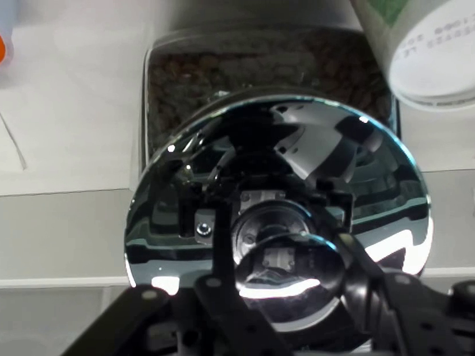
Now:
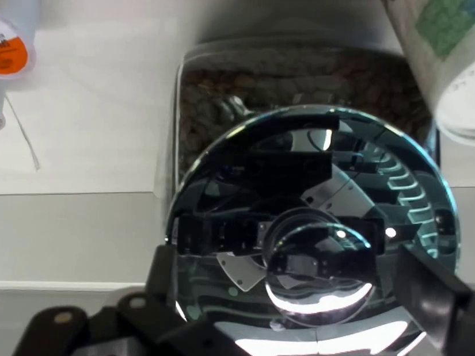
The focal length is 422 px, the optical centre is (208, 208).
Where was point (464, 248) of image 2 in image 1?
[446, 229]
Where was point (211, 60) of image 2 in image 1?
[178, 45]
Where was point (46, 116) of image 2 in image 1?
[30, 113]
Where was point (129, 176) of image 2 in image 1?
[115, 172]
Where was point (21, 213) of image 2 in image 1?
[10, 214]
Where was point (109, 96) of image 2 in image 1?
[89, 90]
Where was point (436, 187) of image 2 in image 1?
[394, 150]
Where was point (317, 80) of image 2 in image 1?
[280, 57]
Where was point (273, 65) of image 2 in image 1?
[239, 45]
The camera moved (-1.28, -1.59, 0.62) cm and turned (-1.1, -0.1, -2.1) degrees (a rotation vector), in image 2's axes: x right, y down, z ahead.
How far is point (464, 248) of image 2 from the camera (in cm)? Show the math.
Same point in image 1: (446, 229)
Lens distortion: small
Without the rotation = (446, 229) rotated by (1.1, 0.1, 2.1) degrees = (446, 230)
Disparity in x = 446 - 464 = -18 px
Pixels from centre = 446 - 208 = 238 px
Depth = (focal length * move right - pixels from centre * move ahead) / disparity = (422 * (-1.28) - 238 * 0.62) / (-18) = (-540.16 - 147.56) / (-18) = -687.72 / (-18) = 38.2 cm
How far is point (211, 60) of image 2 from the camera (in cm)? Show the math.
Same point in image 1: (178, 45)
Lens distortion: small
Without the rotation = (178, 45) rotated by (1.1, 0.1, 2.1) degrees = (185, 35)
Disparity in x = 185 - 211 = -26 px
Pixels from centre = 185 - 208 = -23 px
Depth = (focal length * move right - pixels from centre * move ahead) / disparity = (422 * (-1.28) - (-23) * 0.62) / (-26) = (-540.16 - (-14.26)) / (-26) = -525.9 / (-26) = 20.2 cm
